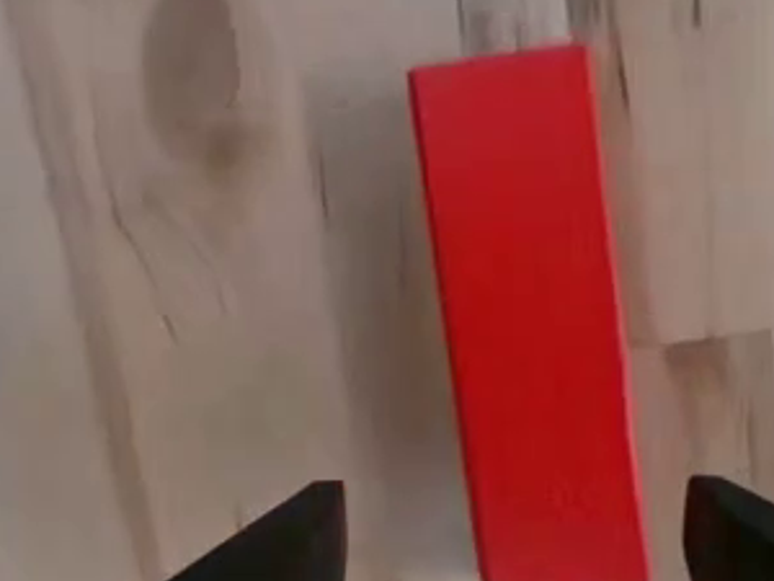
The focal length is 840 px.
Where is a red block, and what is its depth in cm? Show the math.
Pixel: (501, 107)
Edges: (446, 337), (617, 314)
Apparent size = sqrt((617 - 446)^2 + (337 - 314)^2) = 173 px
Actual size: about 2.7 cm
Distance from the camera = focal length * actual size / apparent size = 840 * 2.7 / 173 = 13.1 cm
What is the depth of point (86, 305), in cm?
15.2
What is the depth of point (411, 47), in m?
0.143
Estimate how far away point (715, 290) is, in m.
0.149
